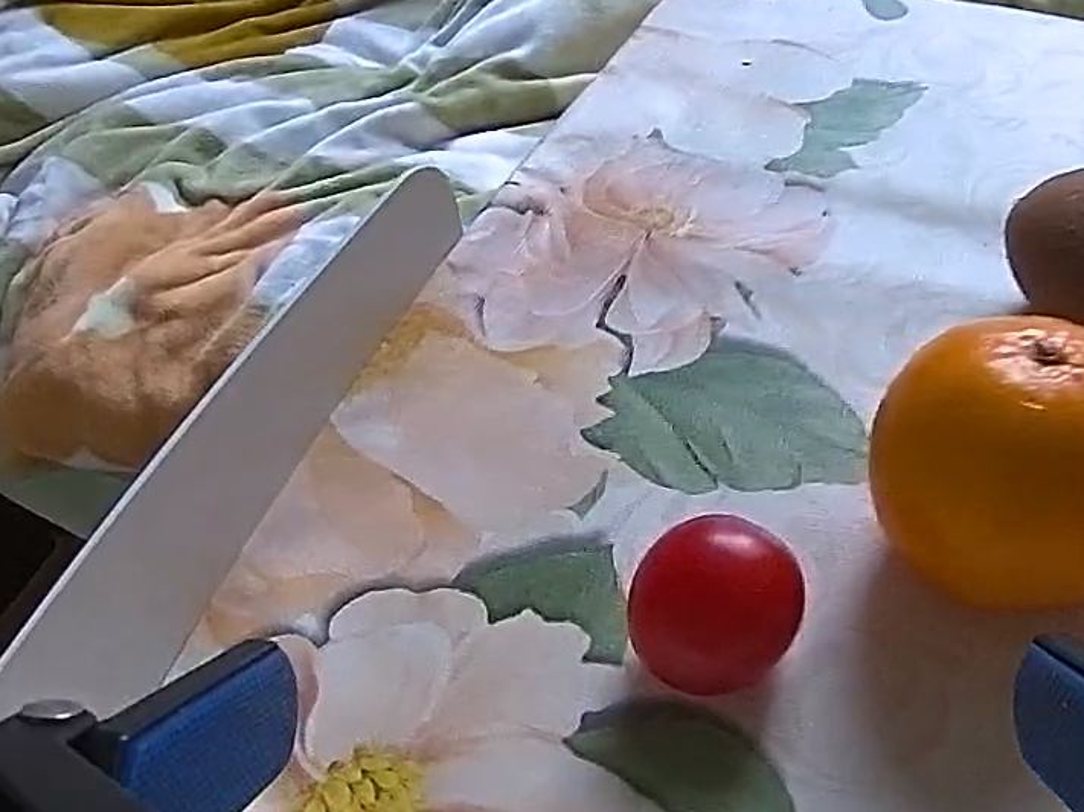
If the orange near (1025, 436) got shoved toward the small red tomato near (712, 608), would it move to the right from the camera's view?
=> no
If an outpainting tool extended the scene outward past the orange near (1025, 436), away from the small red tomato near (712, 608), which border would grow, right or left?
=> right
